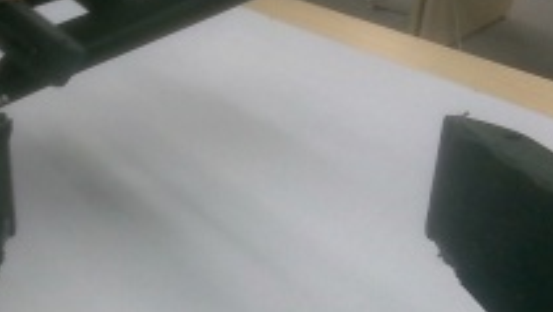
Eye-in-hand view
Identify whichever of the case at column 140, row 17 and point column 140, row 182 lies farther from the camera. Probably point column 140, row 182.
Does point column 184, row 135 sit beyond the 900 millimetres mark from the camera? No.
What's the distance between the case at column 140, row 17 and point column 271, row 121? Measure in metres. Approximately 0.158 metres.
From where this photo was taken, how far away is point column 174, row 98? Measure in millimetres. 417 millimetres or so.
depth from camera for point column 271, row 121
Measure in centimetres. Approximately 40.1 centimetres.
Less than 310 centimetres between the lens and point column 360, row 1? Yes.
